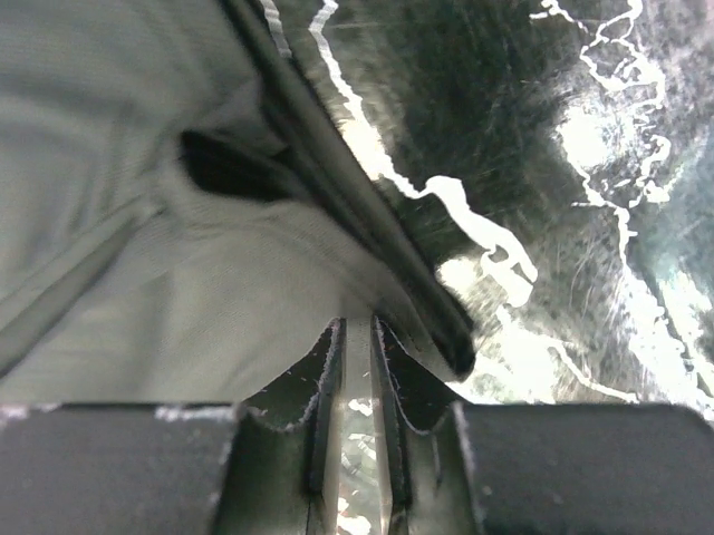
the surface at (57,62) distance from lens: 0.12 m
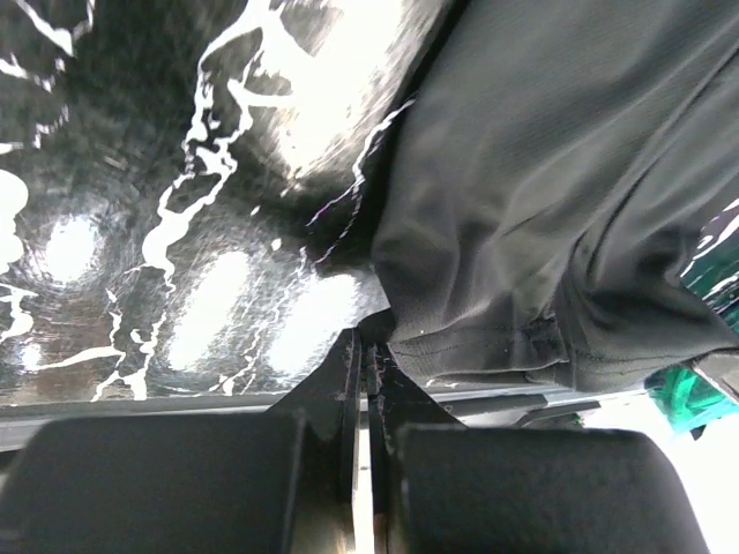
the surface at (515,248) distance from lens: 0.18 m
